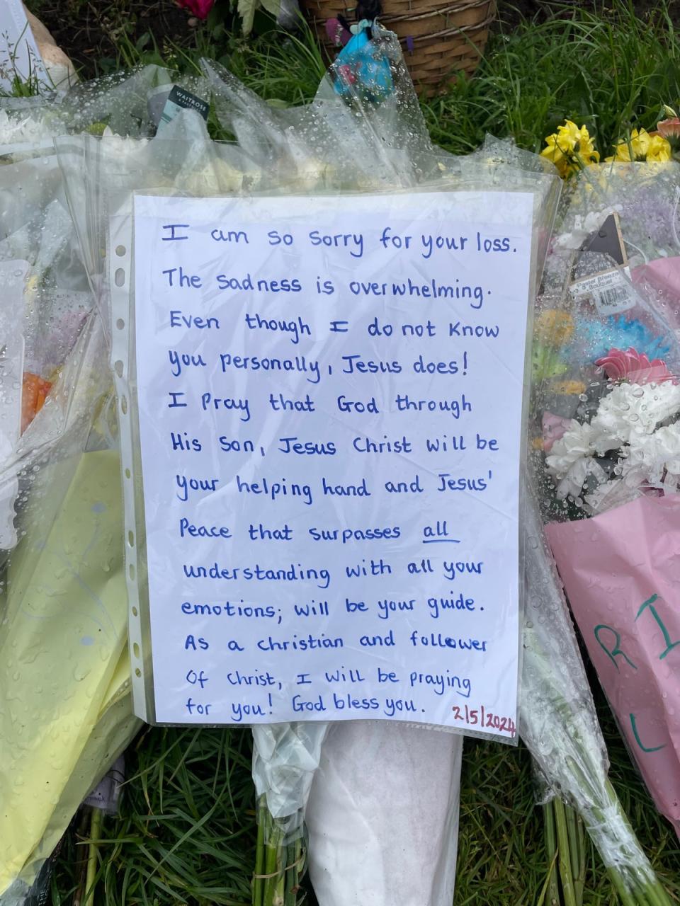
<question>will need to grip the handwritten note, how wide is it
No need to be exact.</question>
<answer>around 22 cm</answer>
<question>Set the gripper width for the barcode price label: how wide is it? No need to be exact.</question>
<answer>around 4 cm</answer>
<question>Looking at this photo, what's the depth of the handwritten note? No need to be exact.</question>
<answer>around 71 cm</answer>
